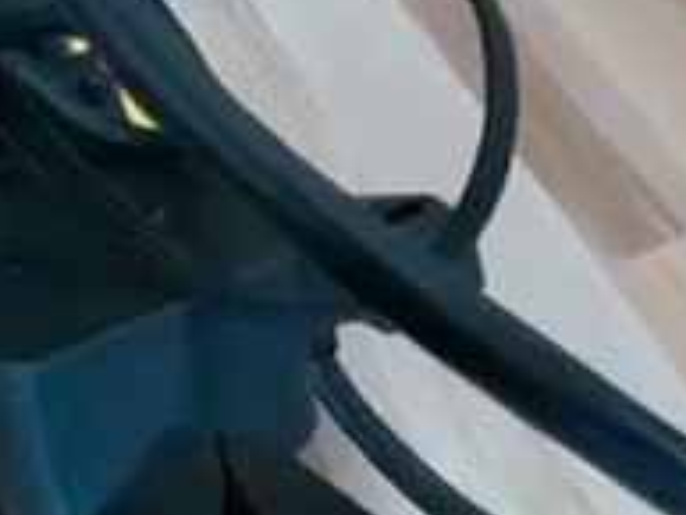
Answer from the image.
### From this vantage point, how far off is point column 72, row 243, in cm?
15.1 centimetres

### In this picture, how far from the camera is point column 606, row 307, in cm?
32.8 centimetres

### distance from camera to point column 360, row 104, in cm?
34.6 centimetres

